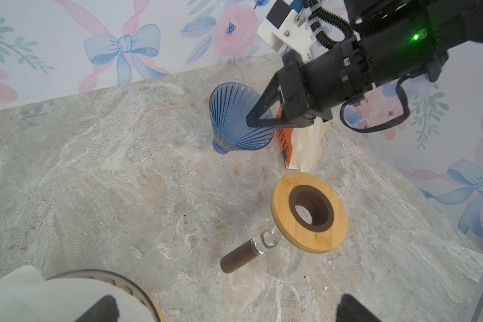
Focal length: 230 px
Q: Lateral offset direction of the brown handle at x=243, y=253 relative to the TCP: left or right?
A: right
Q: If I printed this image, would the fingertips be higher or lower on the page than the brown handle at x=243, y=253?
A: lower
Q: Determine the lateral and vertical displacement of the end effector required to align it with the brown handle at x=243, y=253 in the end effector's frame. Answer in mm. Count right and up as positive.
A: 21, -118
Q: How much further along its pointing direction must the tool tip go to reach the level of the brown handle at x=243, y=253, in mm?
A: 149
